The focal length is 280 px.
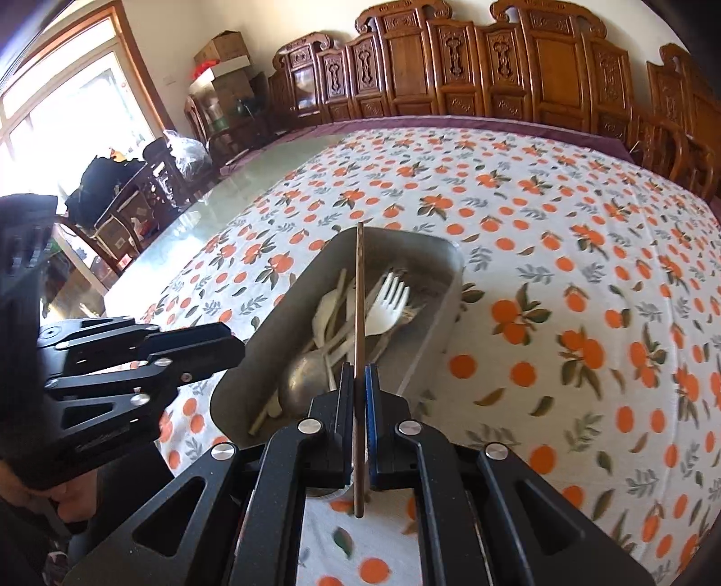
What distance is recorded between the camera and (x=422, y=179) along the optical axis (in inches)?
15.55

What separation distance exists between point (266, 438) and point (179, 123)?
2.311 meters

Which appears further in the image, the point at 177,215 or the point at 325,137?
the point at 177,215

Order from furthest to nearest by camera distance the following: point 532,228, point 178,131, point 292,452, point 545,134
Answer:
point 178,131, point 545,134, point 532,228, point 292,452

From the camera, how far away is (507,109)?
83.5 centimetres

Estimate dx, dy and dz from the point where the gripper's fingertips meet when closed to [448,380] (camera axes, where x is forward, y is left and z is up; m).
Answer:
(0.064, -0.065, -0.020)

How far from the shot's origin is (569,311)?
19.3cm

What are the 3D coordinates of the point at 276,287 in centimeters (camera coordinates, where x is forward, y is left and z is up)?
(31.6, 9.6, 2.0)

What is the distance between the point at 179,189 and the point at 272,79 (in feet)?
3.394

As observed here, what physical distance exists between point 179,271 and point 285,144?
2.096 ft

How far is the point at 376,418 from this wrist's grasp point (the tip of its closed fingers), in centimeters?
4.5

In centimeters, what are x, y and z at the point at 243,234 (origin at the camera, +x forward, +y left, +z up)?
(43.9, 19.9, 12.0)

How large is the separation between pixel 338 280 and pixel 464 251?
134 mm

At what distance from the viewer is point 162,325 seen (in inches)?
13.55

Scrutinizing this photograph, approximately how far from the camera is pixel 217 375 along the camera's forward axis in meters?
0.254

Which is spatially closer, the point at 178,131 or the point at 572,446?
the point at 572,446

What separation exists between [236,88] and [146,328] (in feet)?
6.767

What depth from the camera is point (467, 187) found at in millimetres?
351

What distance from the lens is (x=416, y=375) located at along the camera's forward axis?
0.512 ft

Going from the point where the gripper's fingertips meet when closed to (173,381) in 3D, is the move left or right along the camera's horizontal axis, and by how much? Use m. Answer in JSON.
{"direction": "left", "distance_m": 0.085}

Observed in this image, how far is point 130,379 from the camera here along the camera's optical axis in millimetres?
82

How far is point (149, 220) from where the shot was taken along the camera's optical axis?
3.747 ft

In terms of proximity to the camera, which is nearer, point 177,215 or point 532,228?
point 532,228

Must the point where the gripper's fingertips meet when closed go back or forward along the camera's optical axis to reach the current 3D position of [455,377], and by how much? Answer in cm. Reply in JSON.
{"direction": "forward", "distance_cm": 6.3}

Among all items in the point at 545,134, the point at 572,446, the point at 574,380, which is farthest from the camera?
the point at 545,134

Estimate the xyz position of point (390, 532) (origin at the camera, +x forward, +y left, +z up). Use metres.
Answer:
(0.133, -0.020, -0.146)

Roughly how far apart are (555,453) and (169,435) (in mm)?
343
